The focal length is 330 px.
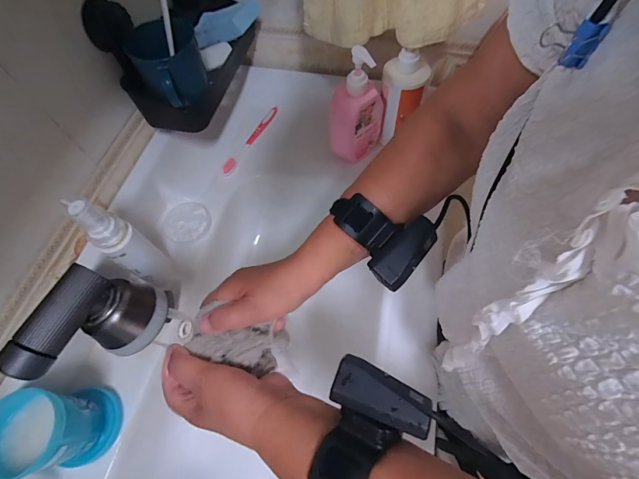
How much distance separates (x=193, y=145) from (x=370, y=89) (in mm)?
309

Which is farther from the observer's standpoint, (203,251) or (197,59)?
(203,251)

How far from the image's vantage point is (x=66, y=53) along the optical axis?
0.383 metres

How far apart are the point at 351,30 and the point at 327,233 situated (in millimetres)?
308

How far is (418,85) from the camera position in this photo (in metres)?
0.470

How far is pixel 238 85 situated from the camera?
25.57 inches

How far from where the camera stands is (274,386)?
0.274 m

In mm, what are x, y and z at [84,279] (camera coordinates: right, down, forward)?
(-152, 26, 213)

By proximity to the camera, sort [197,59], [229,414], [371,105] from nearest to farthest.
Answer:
[229,414], [197,59], [371,105]

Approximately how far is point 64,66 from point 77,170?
11.8 cm

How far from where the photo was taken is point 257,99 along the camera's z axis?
0.626 m

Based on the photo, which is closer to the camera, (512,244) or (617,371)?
(617,371)

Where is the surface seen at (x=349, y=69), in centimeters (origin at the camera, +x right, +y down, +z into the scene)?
(5.6, -31.5, 60.9)

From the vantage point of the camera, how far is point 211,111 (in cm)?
48.2

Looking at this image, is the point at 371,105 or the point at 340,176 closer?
the point at 371,105

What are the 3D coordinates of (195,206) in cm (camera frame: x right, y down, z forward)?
(-20.7, -5.5, 54.7)

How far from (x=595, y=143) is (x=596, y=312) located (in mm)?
74

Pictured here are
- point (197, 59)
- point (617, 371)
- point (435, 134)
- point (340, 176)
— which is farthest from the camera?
point (340, 176)

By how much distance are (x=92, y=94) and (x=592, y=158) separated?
0.514 m

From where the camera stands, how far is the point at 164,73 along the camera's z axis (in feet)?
1.310

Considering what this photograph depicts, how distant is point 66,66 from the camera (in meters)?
0.384

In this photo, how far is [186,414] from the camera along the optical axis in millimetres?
290

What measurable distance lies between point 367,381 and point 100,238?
1.072ft
